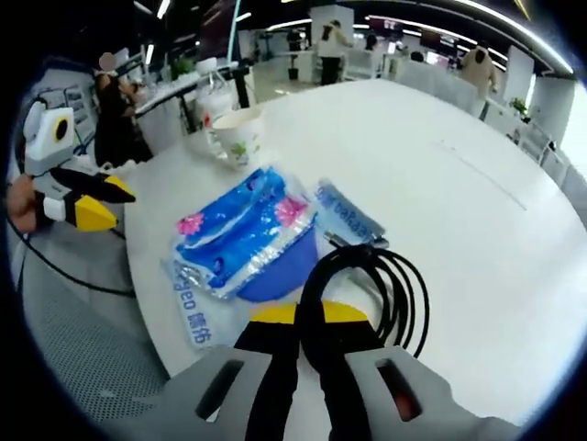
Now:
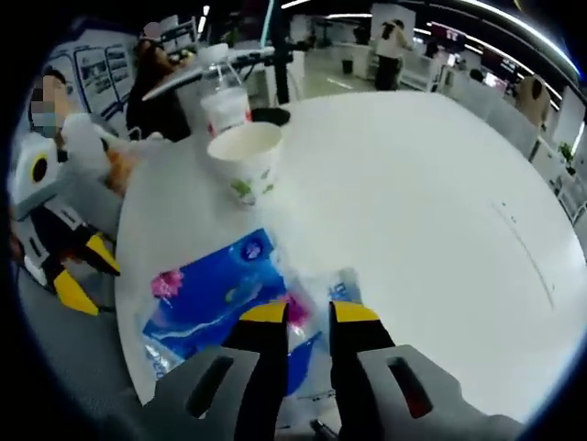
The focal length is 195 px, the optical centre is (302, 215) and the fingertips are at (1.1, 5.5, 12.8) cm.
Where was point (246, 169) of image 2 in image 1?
[242, 133]
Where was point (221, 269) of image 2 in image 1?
[234, 199]
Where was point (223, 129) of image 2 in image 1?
[216, 118]
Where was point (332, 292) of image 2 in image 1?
[316, 194]
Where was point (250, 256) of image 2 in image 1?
[254, 185]
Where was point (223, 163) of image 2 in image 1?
[224, 134]
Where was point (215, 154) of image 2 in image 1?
[218, 127]
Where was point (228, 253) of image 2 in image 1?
[237, 190]
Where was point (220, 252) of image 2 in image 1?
[230, 192]
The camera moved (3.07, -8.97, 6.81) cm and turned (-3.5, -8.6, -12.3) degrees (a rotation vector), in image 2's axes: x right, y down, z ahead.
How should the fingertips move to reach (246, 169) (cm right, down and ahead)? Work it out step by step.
In image 1: (242, 133)
Lens distortion: too large to triangulate
Depth by eye ≈ 15.8 cm
Right of the camera ≈ -4.8 cm
Down from the camera ≈ -3.9 cm
From the fingertips = (right, down, depth) − fingertips = (-4.8, -3.9, 15.8) − (1.1, 5.5, 12.8) = (-5.9, -9.4, 3.0) cm
Is that point where the fingertips would close? no
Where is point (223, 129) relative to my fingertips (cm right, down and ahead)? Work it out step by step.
In image 1: (216, 118)
Lens distortion: too large to triangulate
Depth by eye ≈ 18.8 cm
Right of the camera ≈ -8.8 cm
Down from the camera ≈ -9.5 cm
From the fingertips = (right, down, depth) − fingertips = (-8.8, -9.5, 18.8) − (1.1, 5.5, 12.8) = (-9.9, -15.0, 6.0) cm
Is that point where the fingertips would close? no
